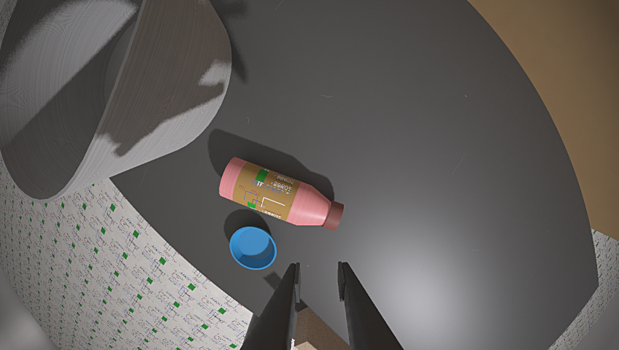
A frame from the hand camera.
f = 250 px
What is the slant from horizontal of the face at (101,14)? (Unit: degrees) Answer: 84 degrees
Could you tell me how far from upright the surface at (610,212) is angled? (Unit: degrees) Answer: 0 degrees
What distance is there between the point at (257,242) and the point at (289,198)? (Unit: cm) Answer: 8.8 cm
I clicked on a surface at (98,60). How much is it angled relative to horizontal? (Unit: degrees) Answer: 84 degrees
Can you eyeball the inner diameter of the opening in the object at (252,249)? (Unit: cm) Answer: 5.2 cm
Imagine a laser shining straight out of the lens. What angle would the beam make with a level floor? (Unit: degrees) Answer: 80 degrees
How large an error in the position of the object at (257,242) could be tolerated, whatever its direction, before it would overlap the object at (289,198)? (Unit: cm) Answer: 2.4 cm
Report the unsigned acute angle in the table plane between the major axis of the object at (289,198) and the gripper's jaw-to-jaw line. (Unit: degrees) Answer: 22 degrees
